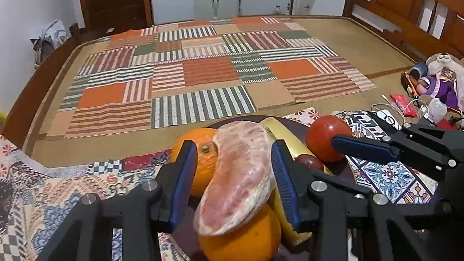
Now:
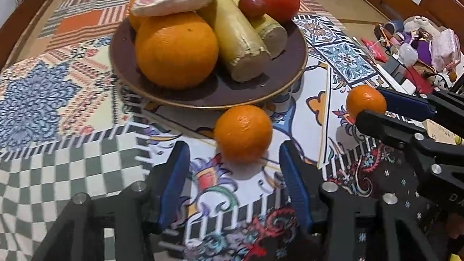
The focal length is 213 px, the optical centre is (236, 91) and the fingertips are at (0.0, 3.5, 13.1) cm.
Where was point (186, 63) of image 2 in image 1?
out of view
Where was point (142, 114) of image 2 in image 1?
out of view
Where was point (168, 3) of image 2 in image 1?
[237, 227]
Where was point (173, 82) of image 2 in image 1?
out of view
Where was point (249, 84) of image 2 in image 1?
[306, 244]
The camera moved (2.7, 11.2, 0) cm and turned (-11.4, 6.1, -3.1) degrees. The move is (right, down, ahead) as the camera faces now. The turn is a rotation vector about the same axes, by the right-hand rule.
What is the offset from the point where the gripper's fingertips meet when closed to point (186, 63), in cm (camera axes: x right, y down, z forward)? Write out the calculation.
Same point in image 1: out of view, so can't triangulate
Depth by eye ≈ 13.4 cm
Right of the camera = (x - centre x) × depth / focal length = (186 - 236) × 13.4 / 213 = -3.1 cm
Down from the camera = (y - centre y) × depth / focal length = (63 - 91) × 13.4 / 213 = -1.8 cm
From the fingertips = (right, down, depth) - fingertips = (-3.1, -1.8, 13.4) - (0.0, 3.5, 13.1) = (-3.1, -5.3, 0.3) cm
Between the fingers? no
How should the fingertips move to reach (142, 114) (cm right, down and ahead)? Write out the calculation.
Same point in image 1: out of view, so can't triangulate
Depth by eye ≈ 15.5 cm
Right of the camera ≈ -7.3 cm
Down from the camera ≈ 1.8 cm
From the fingertips = (right, down, depth) - fingertips = (-7.3, 1.8, 15.5) - (0.0, 3.5, 13.1) = (-7.3, -1.7, 2.4) cm
Between the fingers? no
